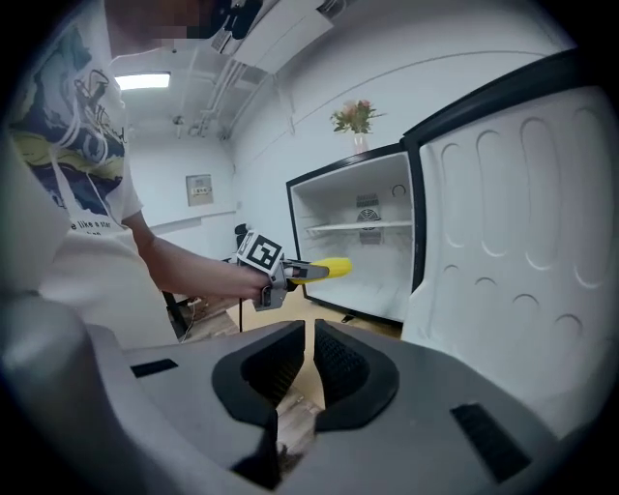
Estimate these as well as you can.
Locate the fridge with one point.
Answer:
(360, 237)
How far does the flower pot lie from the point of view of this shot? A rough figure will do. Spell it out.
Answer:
three hundred ninety-nine millimetres
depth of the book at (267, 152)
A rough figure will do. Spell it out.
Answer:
book not visible
